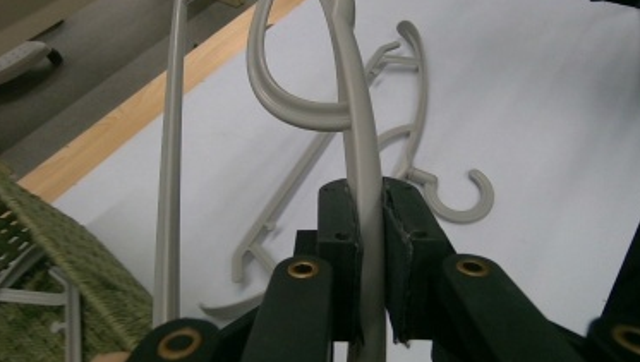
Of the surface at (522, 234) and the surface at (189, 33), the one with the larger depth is the surface at (189, 33).
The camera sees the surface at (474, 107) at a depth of 41.4cm.
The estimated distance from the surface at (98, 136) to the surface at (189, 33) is 135.6cm.
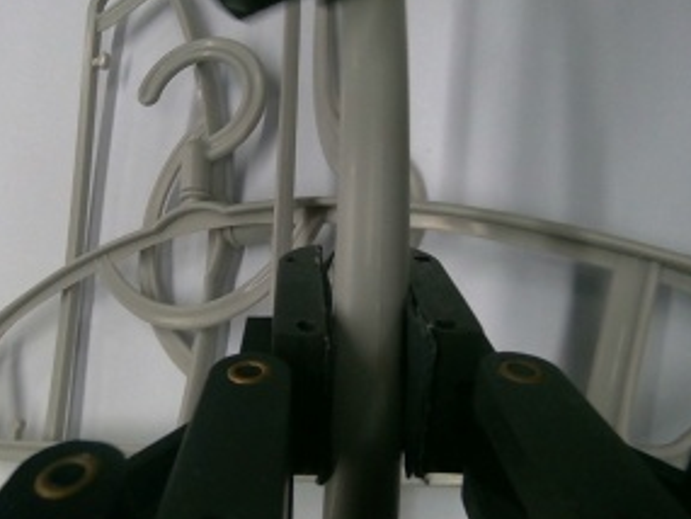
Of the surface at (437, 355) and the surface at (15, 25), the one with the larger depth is the surface at (15, 25).
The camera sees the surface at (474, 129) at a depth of 19.3cm.
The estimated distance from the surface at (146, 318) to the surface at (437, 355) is 17.7cm.
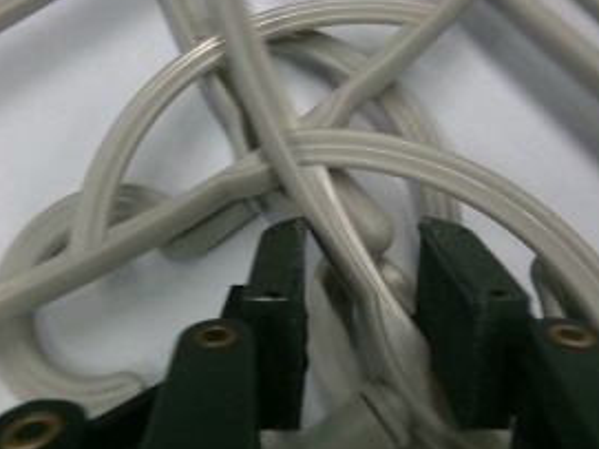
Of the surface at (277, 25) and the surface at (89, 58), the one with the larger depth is the surface at (89, 58).
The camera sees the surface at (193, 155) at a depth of 14.7cm.
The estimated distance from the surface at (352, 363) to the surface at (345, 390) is 0.5cm.
